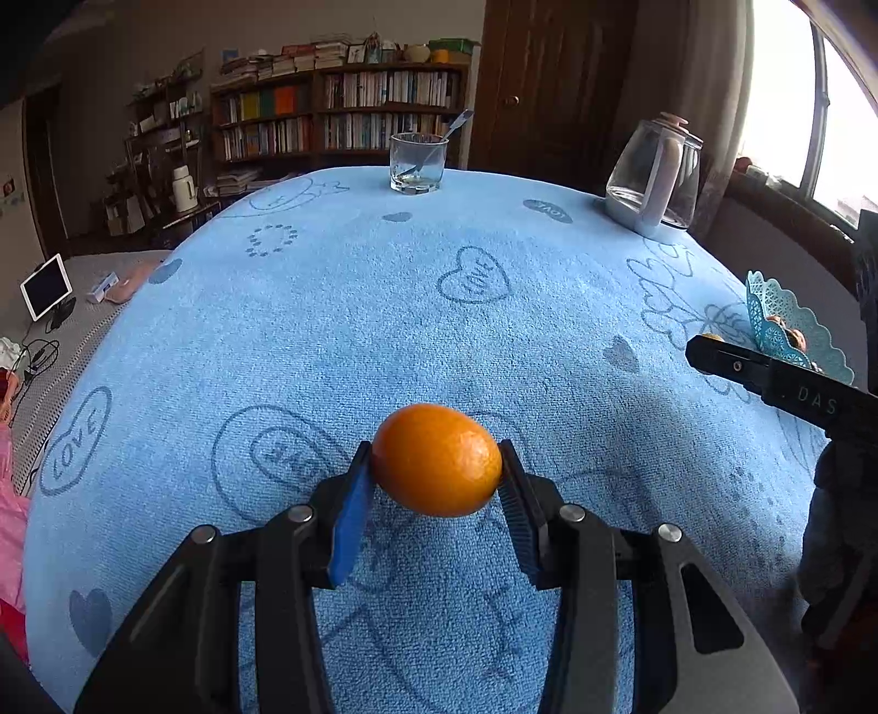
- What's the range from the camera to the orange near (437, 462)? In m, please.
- 0.095 meters.
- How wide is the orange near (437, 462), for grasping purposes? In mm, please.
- 42 millimeters.
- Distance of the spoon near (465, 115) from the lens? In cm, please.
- 32.1 centimeters.
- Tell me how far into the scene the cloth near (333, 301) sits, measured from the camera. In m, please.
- 0.216 meters.
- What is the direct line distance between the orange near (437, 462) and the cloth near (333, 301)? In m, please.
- 0.155 meters.
